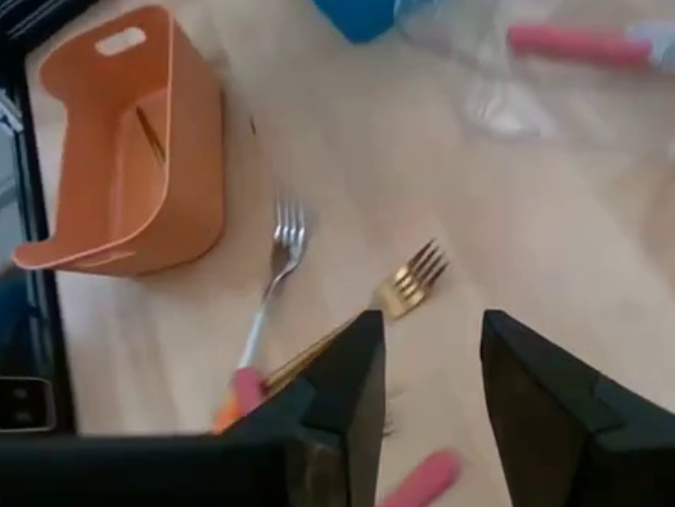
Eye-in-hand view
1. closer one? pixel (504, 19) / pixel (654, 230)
pixel (654, 230)
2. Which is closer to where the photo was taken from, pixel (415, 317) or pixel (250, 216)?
pixel (415, 317)
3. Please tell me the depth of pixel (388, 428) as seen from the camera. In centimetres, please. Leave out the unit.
30.9
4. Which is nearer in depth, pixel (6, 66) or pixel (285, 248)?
pixel (285, 248)
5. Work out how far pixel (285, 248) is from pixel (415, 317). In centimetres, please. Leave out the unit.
11.6
